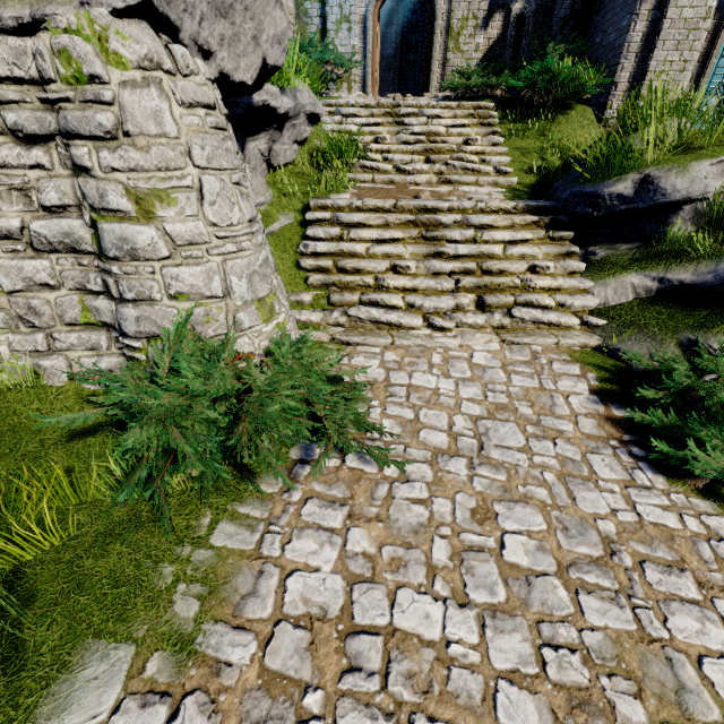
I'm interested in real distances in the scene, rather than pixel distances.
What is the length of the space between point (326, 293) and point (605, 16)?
11.5 metres

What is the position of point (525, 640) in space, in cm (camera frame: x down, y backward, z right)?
(184, -239, 108)

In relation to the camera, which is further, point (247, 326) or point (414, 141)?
point (414, 141)

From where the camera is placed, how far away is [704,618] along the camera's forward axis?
2.61m

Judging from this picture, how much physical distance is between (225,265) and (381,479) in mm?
2646

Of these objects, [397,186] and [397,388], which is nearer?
[397,388]

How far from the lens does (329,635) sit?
7.62 feet

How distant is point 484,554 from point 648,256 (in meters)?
5.67

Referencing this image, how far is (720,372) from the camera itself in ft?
13.8

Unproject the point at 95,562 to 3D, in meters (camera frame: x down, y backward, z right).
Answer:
(1.43, -2.58, -1.90)

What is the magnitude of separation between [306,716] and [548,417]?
147 inches

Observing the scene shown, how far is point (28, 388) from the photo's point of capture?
3973mm

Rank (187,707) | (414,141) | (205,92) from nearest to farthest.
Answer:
(187,707), (205,92), (414,141)

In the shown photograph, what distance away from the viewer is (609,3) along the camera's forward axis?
31.4ft

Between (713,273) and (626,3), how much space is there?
27.1 feet

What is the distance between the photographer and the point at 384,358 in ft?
16.9

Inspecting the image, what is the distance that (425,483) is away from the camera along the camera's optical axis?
3.44m

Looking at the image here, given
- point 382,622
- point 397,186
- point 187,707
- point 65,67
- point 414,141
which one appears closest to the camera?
point 187,707

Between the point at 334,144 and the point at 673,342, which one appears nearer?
the point at 673,342

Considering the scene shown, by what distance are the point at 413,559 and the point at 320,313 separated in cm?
376

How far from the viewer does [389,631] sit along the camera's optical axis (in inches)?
93.2

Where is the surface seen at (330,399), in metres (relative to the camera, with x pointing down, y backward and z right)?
(0.40, -3.85, -0.33)

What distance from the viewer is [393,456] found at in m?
3.70
